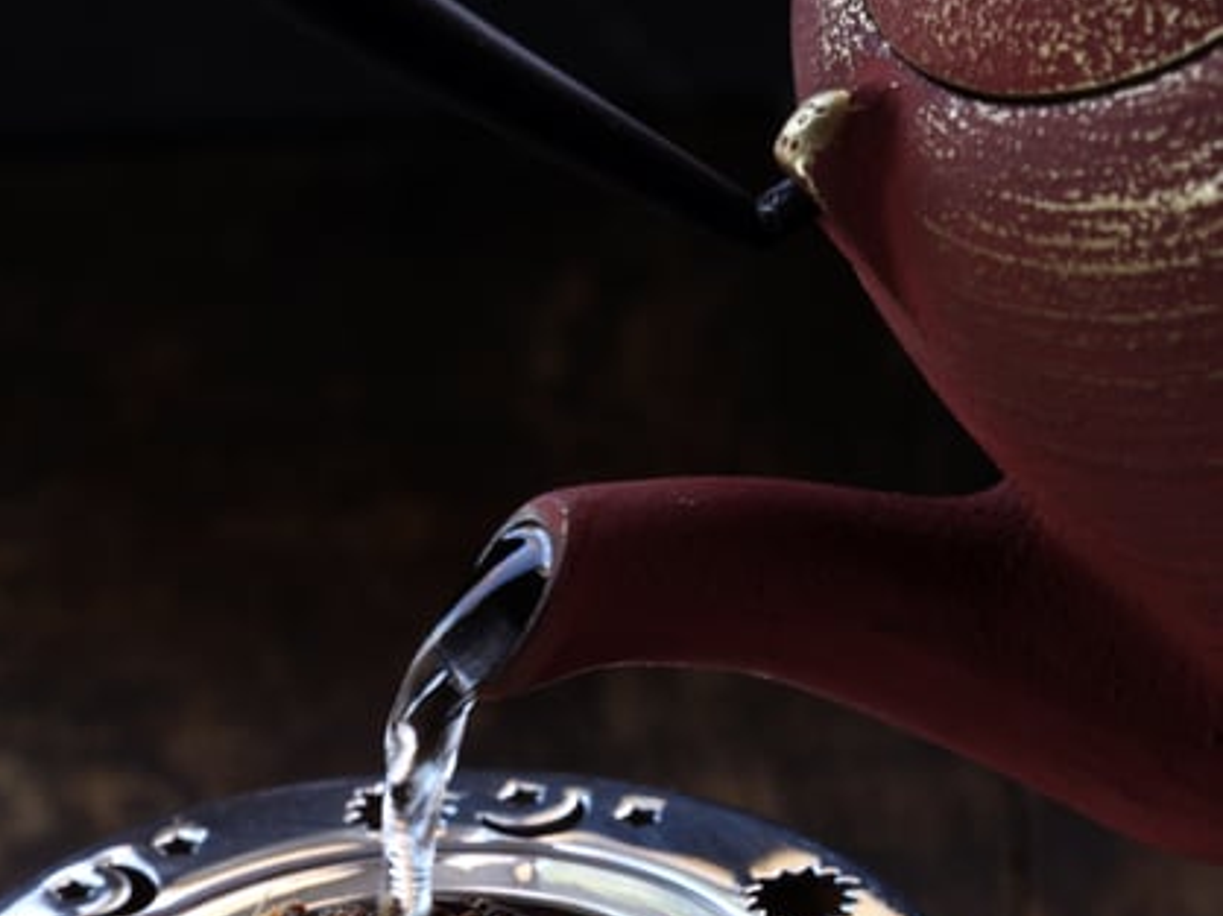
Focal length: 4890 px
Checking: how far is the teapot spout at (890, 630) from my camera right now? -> approx. 431 mm
